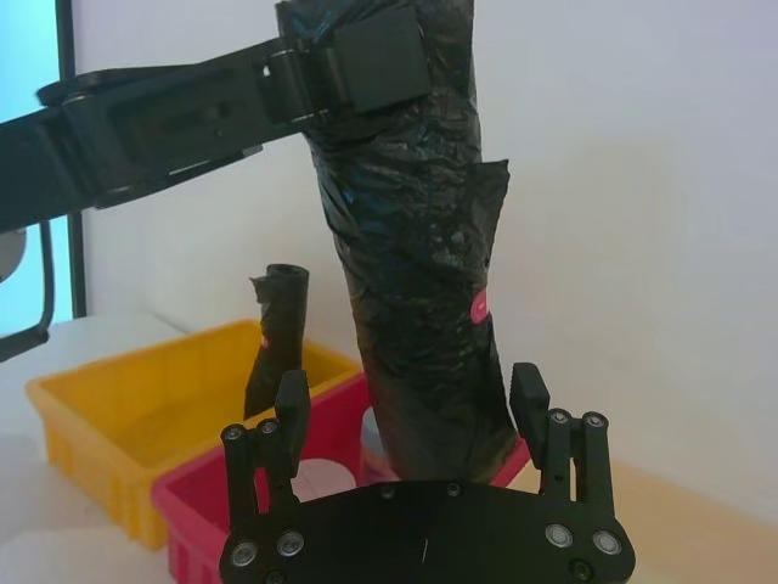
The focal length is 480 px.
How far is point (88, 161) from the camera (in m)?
0.105
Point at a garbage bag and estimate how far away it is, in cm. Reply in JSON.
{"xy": [411, 200], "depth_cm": 11.7}
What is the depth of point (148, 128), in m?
0.103
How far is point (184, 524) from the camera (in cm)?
27.2
